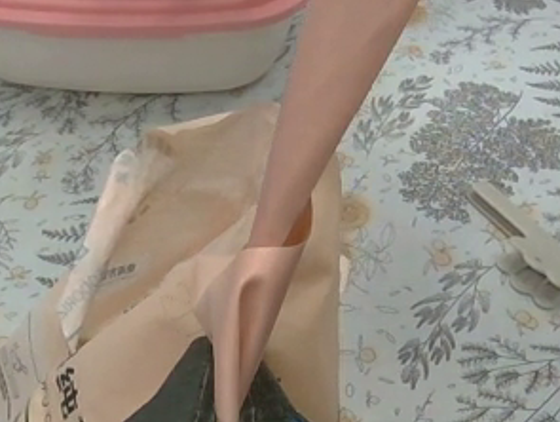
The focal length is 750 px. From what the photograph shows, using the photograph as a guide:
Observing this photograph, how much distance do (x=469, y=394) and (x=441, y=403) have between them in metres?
0.018

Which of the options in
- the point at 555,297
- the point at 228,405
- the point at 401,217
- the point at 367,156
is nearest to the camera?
the point at 228,405

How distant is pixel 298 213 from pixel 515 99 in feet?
1.674

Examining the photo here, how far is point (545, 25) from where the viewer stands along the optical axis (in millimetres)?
655

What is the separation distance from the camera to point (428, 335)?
431mm

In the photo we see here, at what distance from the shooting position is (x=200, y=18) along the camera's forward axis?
48.8 cm

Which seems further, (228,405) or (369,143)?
(369,143)

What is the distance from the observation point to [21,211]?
47.5 cm

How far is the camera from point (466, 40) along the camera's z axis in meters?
0.633

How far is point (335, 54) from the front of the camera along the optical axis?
0.355 feet

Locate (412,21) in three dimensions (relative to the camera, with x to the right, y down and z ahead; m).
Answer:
(0.111, -0.157, 0.646)

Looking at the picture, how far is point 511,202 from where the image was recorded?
499mm

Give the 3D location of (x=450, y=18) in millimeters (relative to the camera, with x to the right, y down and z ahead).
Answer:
(144, -162, 654)

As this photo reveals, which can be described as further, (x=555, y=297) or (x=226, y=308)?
(x=555, y=297)

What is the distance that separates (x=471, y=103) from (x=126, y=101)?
0.850ft

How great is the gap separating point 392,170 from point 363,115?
59 millimetres

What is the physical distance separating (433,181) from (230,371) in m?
0.426

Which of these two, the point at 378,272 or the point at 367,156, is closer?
the point at 378,272

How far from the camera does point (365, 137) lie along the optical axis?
21.43 inches

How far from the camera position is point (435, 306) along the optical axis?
0.445 metres

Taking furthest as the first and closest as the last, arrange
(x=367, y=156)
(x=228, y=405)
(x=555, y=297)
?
1. (x=367, y=156)
2. (x=555, y=297)
3. (x=228, y=405)

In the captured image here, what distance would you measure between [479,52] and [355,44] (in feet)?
1.794

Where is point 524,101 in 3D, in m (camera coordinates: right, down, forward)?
(0.185, -0.082, 0.584)
